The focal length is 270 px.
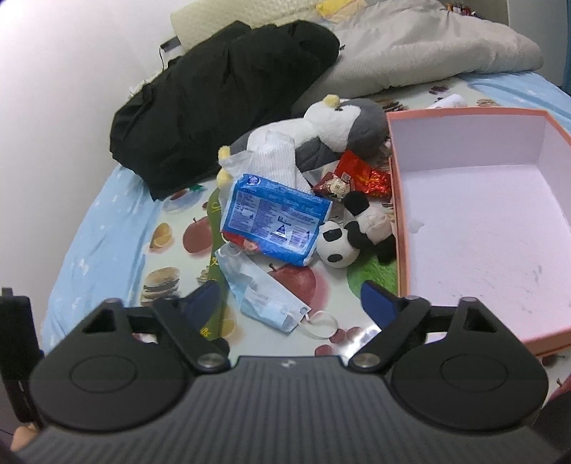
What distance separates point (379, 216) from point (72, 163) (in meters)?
1.592

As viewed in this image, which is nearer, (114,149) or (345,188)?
(345,188)

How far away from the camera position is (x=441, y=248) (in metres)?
0.313

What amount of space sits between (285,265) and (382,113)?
0.310 meters

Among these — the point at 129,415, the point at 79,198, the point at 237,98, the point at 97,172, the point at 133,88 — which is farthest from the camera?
the point at 133,88

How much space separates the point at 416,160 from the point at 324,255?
23.3 centimetres

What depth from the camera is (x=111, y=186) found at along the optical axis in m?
0.822

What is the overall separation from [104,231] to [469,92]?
1.072 metres

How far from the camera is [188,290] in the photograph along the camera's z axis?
0.408 metres

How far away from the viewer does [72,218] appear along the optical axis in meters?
1.090

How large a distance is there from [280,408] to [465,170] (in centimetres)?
46.9

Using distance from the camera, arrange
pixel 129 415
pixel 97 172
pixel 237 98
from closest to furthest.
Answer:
pixel 129 415
pixel 237 98
pixel 97 172

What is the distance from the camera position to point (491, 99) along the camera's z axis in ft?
1.530

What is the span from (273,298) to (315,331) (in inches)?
2.70

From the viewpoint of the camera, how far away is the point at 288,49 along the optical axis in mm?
473

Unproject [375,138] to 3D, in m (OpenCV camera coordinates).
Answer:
(0.143, -0.139, 0.412)

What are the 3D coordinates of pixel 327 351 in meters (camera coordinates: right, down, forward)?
(0.044, 0.152, 0.282)

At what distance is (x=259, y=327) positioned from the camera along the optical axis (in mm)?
331

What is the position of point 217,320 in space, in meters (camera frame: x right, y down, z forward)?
(-0.100, 0.137, 0.340)

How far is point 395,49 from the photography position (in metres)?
0.510

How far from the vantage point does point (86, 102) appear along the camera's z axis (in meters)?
1.178

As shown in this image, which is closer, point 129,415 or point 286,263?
point 129,415

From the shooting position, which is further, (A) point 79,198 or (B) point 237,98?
(A) point 79,198
